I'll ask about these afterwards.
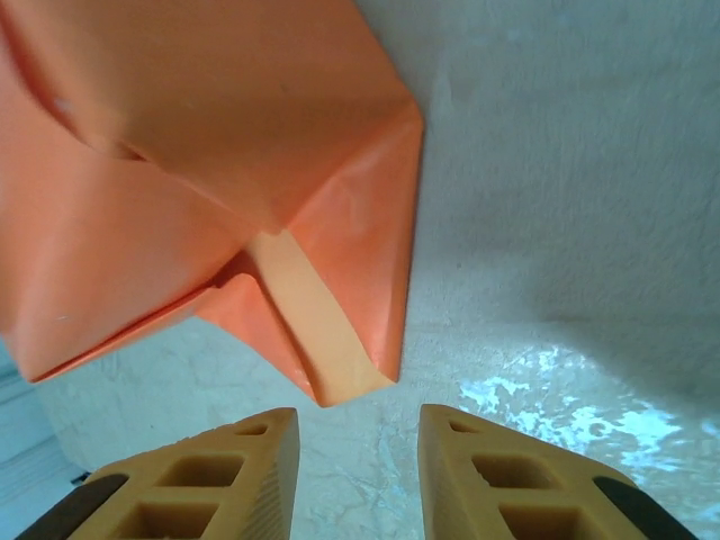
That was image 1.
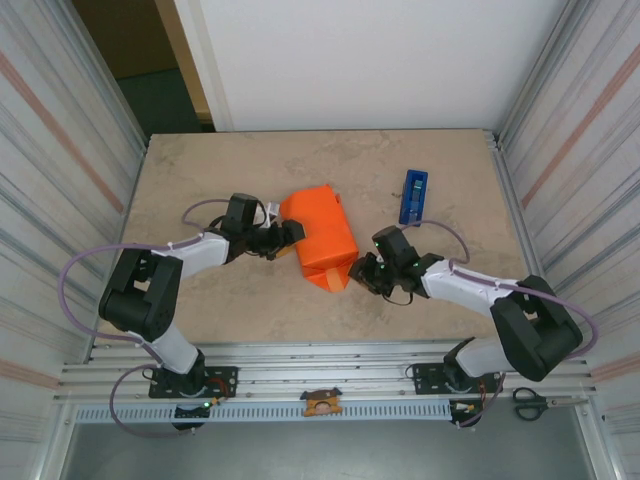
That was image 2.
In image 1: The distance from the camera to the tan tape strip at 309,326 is 0.16 metres.
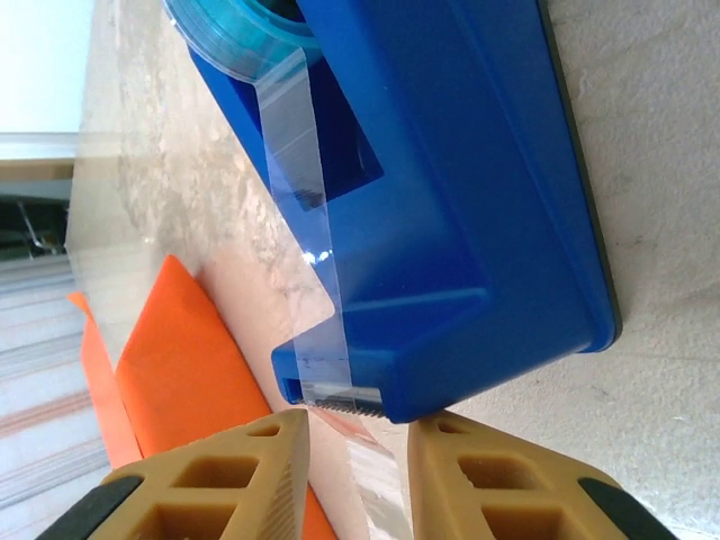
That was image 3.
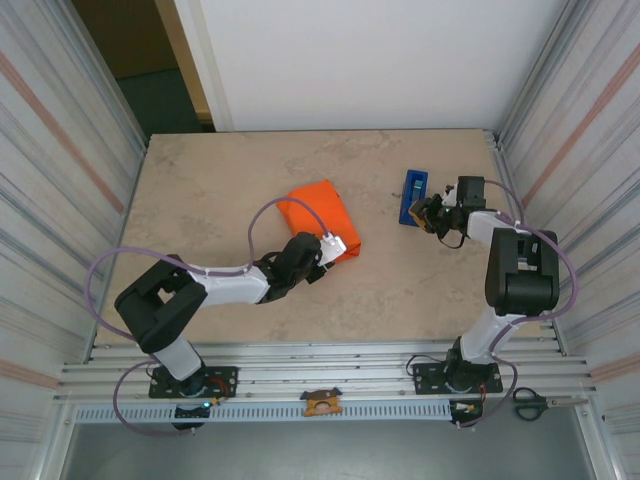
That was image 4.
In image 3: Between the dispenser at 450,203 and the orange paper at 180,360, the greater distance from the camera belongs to the orange paper.
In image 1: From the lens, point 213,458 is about 0.07 metres away.
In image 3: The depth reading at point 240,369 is 0.27 metres.
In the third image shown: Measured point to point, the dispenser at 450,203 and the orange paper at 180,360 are 0.22 metres apart.
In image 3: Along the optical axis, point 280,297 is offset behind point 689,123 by 0.14 metres.
